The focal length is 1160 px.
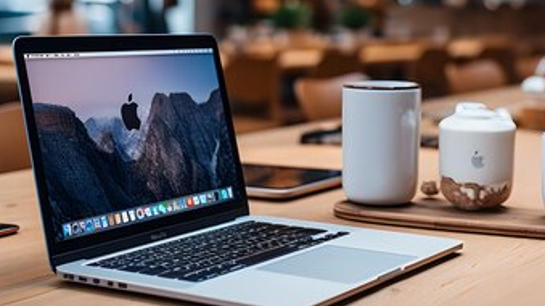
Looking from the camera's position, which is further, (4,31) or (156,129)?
(4,31)

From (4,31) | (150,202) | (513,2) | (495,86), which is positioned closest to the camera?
(150,202)

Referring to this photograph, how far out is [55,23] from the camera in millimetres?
4996

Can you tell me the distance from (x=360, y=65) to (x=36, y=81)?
4.47 meters

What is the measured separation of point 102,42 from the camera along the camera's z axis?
1283 millimetres

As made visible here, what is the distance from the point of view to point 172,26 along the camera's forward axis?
11.0 meters

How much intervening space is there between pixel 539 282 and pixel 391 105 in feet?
1.22

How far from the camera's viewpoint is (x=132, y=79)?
1.31 m

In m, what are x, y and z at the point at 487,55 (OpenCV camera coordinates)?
(1.28, -0.58, 6.77)

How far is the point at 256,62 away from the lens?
17.4 feet

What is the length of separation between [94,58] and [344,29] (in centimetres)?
735

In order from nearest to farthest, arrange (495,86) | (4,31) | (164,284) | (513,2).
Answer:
(164,284), (495,86), (4,31), (513,2)

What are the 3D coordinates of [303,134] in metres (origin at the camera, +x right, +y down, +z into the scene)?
(0.06, -0.04, 2.32)

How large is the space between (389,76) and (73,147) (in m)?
6.25

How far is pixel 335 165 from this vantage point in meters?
1.96

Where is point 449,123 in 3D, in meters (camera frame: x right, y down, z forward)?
(0.22, -0.04, 1.45)

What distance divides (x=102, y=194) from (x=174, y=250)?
10 cm

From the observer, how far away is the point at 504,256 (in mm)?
1247

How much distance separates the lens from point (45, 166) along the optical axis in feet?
3.84

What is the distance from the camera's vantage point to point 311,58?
5.97 m

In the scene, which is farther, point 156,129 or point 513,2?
point 513,2

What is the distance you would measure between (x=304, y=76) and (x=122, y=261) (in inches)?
201
